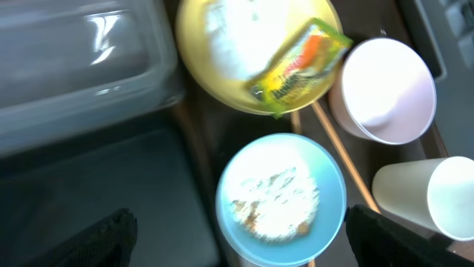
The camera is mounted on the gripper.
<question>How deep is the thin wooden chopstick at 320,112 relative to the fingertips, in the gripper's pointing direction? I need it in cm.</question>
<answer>about 20.2cm</answer>
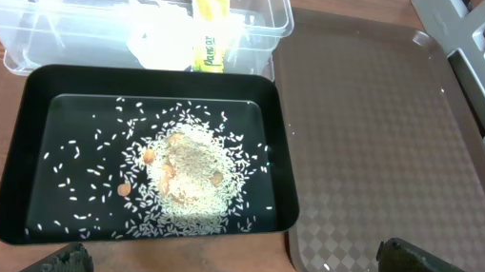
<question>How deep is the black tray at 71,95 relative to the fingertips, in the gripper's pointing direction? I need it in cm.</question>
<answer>about 27.5cm</answer>
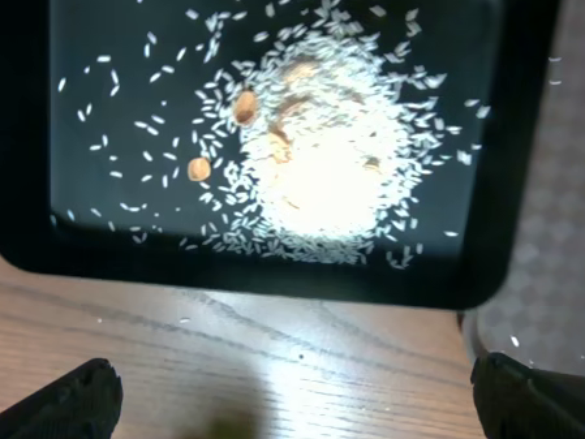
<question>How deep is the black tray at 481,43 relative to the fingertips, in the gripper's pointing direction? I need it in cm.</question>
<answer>about 18.9cm</answer>
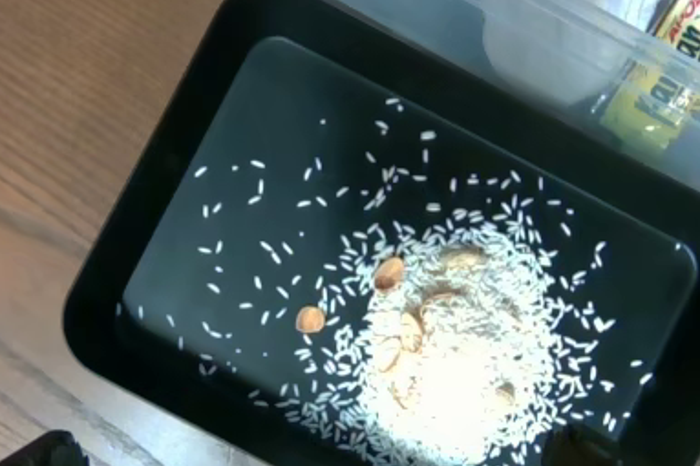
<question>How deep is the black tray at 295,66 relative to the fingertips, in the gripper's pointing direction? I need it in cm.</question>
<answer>about 23.0cm</answer>
